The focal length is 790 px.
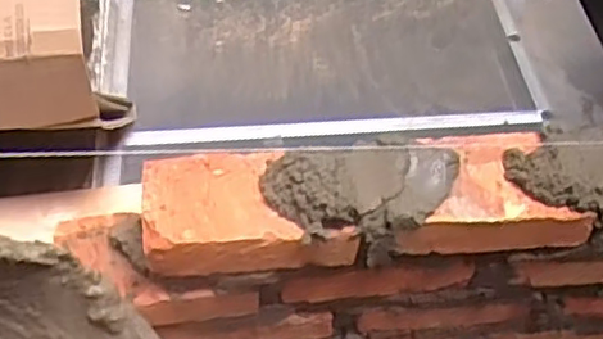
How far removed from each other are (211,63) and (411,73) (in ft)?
1.409

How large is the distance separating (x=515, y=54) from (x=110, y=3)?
2.992ft

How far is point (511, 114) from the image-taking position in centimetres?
161.5

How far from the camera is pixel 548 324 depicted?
0.851m

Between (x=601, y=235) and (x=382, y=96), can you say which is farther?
(x=382, y=96)

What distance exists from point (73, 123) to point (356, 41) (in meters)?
0.713

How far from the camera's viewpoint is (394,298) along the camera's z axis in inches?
30.47

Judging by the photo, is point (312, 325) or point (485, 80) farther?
point (485, 80)

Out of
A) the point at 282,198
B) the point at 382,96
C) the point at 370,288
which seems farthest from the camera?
the point at 382,96

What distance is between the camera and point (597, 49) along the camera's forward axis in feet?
5.820

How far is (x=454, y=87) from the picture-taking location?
5.516 ft

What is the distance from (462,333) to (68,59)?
0.679 meters

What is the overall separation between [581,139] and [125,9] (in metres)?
1.298

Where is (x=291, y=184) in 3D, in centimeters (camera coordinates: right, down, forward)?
(-0.8, 1.2, 67.1)

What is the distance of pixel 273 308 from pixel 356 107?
908 mm

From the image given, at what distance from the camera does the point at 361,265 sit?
0.713m

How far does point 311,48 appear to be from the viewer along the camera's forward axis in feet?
5.639

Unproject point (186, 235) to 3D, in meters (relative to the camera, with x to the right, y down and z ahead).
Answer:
(-0.096, 0.055, 0.661)

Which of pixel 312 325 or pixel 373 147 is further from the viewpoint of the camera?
pixel 312 325

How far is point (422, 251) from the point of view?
704 mm

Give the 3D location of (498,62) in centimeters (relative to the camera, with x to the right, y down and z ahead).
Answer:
(42.5, -23.1, 171.7)

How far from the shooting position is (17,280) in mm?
430

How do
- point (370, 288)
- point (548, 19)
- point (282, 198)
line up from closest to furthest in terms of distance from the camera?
point (282, 198)
point (370, 288)
point (548, 19)
